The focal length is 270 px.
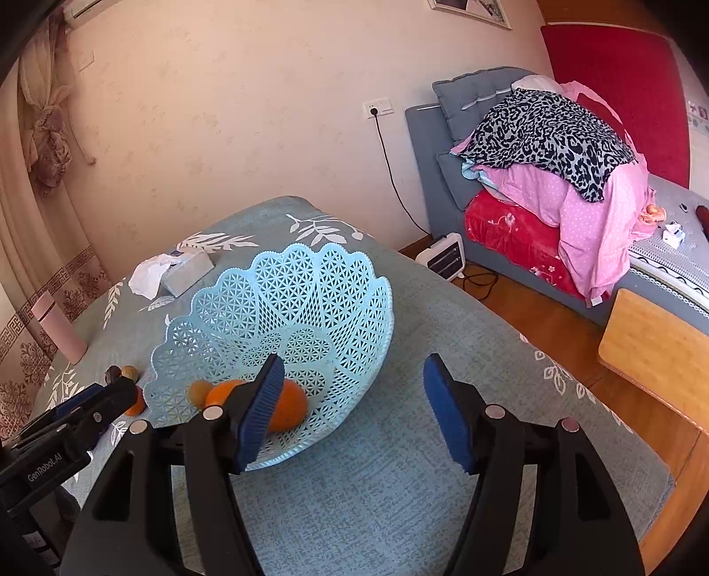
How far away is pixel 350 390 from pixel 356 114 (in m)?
1.377

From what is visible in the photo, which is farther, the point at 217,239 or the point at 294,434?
the point at 217,239

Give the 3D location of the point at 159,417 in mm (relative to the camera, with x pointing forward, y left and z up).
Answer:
(150, 143, -94)

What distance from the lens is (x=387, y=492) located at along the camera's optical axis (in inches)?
4.66

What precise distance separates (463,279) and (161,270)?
1.364 meters

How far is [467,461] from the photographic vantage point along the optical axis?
2.42 inches

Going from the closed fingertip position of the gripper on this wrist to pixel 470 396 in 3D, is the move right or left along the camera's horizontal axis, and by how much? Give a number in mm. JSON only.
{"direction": "right", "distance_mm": 39}

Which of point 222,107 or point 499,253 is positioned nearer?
point 222,107

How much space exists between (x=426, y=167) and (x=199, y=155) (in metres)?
1.164

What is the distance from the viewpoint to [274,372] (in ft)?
0.340

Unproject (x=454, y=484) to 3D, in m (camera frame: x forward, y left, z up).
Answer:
(0.108, -0.054, -0.101)

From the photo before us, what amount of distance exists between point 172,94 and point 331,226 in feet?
3.524

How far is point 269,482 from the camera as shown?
14.0cm

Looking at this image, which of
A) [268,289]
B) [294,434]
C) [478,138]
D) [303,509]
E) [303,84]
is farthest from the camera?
[478,138]

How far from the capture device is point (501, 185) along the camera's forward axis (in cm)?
106.2

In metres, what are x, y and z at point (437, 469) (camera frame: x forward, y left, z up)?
(0.119, -0.046, -0.097)

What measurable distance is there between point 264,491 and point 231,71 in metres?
1.357

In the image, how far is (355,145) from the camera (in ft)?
4.064

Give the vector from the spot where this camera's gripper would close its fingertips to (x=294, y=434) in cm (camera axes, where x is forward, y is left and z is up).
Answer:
(3.0, 3.9, -5.8)

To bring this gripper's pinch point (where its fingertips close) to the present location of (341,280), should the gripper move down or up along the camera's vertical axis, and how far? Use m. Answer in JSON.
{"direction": "up", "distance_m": 0.046}

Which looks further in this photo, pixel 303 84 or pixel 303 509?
pixel 303 84

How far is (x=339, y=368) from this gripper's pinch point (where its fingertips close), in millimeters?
81

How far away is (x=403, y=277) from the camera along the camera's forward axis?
0.267 metres

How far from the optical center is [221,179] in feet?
3.340

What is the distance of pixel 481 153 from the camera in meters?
1.113

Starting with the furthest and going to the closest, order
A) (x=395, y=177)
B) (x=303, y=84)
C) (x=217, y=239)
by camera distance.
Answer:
(x=395, y=177), (x=303, y=84), (x=217, y=239)

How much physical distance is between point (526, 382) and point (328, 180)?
1280mm
